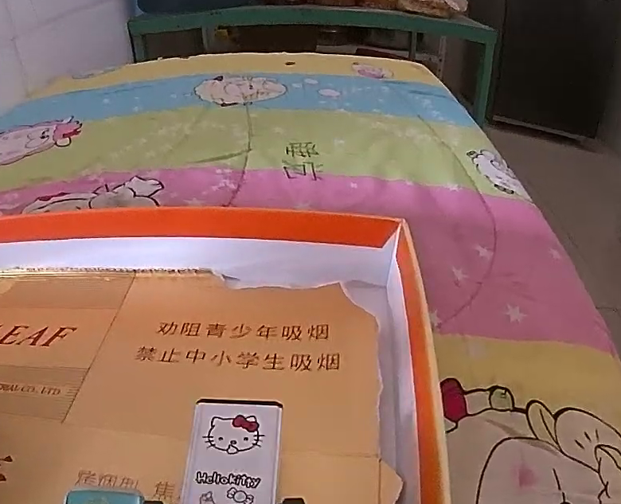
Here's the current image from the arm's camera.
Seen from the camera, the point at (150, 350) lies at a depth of 0.17 m.
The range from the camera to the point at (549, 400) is 0.17 m.
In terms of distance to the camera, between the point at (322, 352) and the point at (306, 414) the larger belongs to the point at (322, 352).
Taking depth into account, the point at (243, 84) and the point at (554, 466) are 0.43 m apart.
